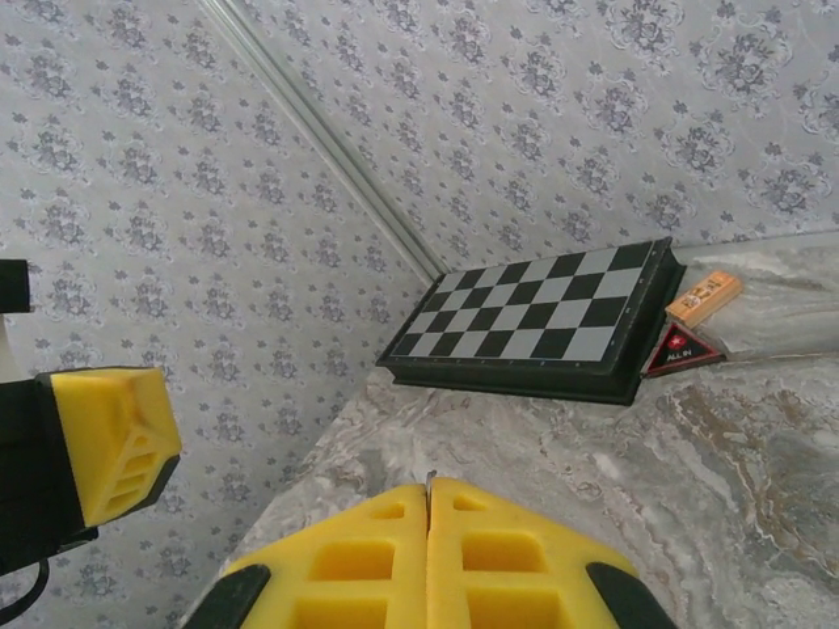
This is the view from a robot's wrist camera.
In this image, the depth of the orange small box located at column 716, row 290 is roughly 46.3 cm.
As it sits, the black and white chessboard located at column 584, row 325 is 4.1 cm tall.
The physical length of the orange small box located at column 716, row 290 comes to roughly 6.4 cm.
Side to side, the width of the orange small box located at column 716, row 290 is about 2.9 cm.
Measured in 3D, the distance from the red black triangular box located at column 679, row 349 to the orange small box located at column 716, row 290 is 6.9 cm.
